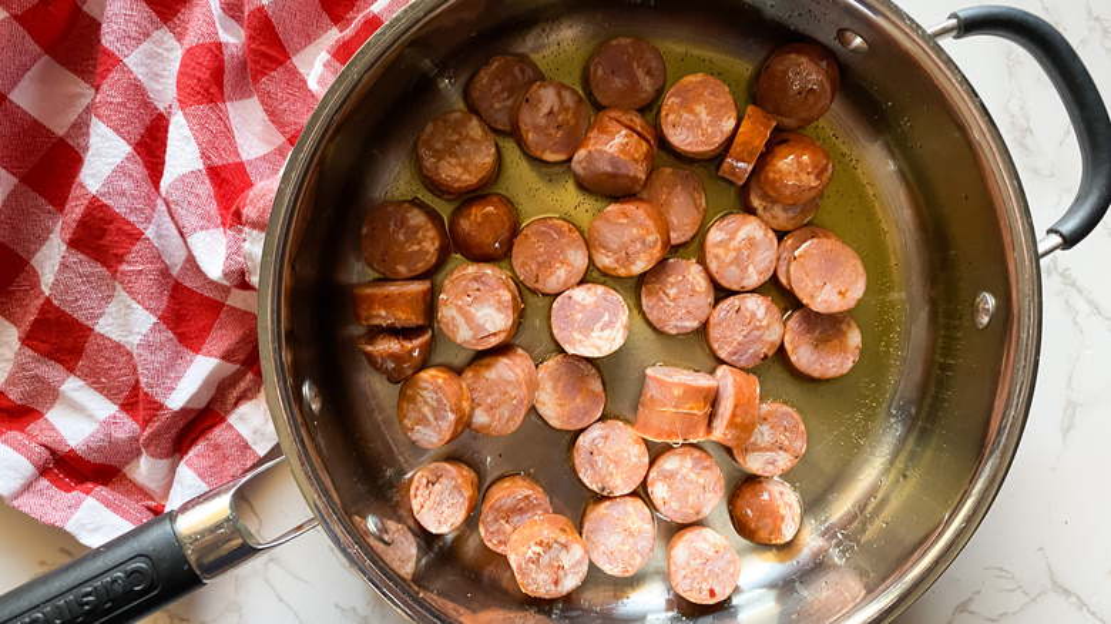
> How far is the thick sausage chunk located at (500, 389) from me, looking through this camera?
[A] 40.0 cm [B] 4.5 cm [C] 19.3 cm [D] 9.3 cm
A
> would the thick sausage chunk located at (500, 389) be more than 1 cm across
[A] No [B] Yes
B
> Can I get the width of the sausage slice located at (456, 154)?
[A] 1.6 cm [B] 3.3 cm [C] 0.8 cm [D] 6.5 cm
B
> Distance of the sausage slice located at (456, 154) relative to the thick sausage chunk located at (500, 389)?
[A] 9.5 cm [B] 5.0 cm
A
